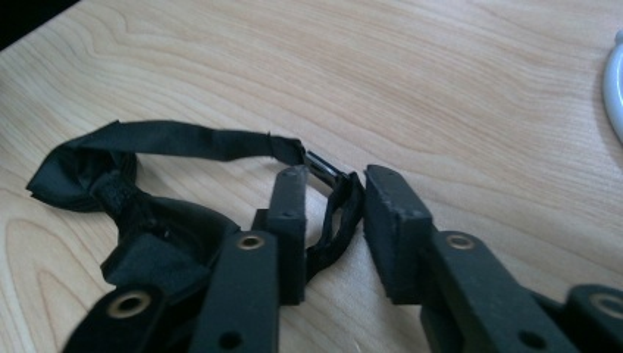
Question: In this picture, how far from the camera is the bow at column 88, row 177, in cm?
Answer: 13

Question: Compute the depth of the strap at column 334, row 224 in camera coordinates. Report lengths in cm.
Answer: 10

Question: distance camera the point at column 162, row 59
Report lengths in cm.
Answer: 19

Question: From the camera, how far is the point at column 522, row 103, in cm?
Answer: 12

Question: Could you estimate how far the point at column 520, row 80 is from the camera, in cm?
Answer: 13

